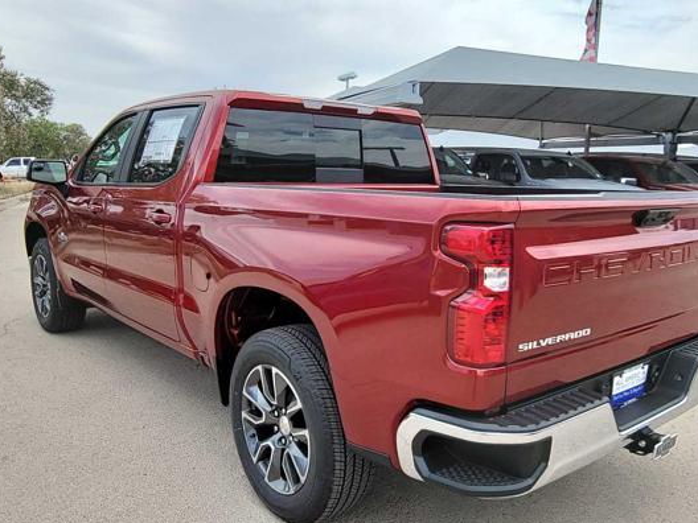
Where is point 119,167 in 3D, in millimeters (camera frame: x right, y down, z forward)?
(-1514, -623, 4087)

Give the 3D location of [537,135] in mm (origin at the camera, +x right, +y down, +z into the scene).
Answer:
(7330, -4906, 23647)

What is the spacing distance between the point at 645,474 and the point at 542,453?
1.60 meters

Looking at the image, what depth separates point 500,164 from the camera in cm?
1177

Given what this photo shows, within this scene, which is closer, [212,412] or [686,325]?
[686,325]

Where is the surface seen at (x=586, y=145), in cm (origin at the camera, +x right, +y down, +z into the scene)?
(788, -384, 2014)

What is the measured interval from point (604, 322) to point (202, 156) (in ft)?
7.08

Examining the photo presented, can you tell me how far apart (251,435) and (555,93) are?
13.4m

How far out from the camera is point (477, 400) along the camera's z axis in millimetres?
1932

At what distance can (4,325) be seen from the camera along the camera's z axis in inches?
229

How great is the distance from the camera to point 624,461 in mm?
3284

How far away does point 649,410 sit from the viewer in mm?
2435

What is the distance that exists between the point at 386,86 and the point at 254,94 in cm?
999

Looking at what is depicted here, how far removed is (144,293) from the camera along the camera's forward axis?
3.74 m

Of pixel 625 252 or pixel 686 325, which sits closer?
pixel 625 252

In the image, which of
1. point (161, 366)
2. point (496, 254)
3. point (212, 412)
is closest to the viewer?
point (496, 254)

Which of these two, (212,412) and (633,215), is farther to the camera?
(212,412)

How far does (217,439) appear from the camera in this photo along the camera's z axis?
352 centimetres

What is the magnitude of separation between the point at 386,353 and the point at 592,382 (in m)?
0.83

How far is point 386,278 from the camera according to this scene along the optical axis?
2.10m

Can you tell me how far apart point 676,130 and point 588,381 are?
19.2 metres

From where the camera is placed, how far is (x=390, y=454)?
216cm

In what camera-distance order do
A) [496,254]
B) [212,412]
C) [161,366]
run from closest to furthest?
[496,254] < [212,412] < [161,366]
